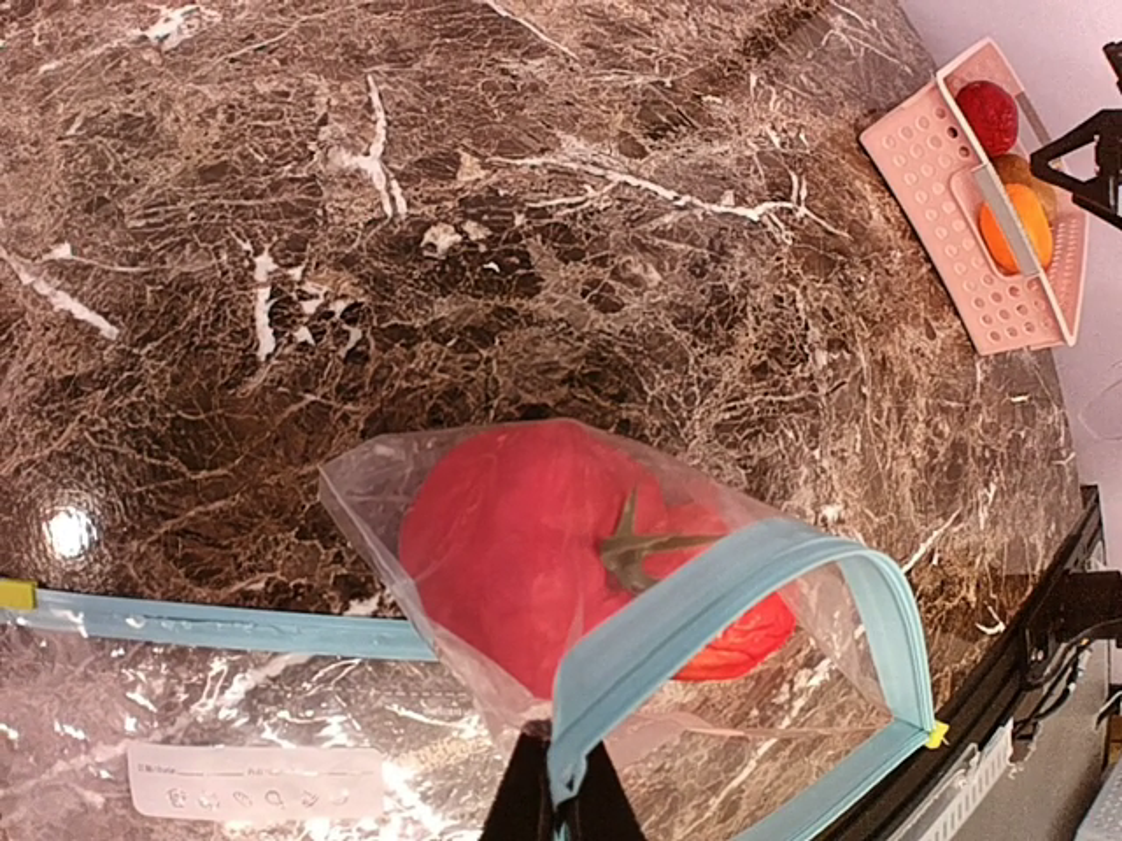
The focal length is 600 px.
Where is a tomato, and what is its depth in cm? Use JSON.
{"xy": [535, 530], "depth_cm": 13.4}
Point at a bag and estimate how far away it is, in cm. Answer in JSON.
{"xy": [582, 535], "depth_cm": 13.5}
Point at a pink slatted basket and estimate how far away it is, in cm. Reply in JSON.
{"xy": [924, 149], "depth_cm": 31.7}
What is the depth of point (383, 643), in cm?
18.5
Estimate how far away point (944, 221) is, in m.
0.339
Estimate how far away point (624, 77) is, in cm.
27.1
